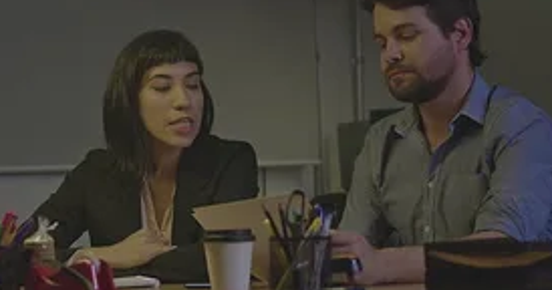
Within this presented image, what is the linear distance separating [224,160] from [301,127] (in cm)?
300

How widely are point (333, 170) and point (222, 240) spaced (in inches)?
174

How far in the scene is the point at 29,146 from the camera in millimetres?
5242

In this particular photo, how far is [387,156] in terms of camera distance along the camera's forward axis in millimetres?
3194

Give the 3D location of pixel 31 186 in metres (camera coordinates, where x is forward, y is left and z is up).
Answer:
(5.29, 0.87, -0.15)

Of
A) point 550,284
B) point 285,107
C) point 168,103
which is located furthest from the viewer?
point 285,107

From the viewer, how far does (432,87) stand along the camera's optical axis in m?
3.05

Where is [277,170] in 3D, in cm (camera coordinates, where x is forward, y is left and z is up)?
(639, 0, -11)

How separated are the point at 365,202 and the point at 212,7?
119 inches

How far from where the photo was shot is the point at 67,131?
5.36m

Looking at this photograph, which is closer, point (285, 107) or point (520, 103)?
point (520, 103)

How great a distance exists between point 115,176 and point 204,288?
110cm

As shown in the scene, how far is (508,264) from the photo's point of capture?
6.27 feet

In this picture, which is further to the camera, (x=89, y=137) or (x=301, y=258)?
(x=89, y=137)

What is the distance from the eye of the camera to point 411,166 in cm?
312

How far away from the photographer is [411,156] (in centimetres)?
313

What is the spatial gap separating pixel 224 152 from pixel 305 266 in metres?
1.56

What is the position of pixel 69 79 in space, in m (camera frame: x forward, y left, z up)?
(5.36, 0.74, 0.23)

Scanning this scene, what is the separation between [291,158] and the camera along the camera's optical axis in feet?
21.1

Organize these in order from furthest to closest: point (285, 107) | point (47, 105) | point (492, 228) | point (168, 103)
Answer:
1. point (285, 107)
2. point (47, 105)
3. point (168, 103)
4. point (492, 228)

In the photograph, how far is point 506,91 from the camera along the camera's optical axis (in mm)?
3072

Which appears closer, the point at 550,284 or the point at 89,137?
the point at 550,284

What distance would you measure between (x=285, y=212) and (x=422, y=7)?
1025mm
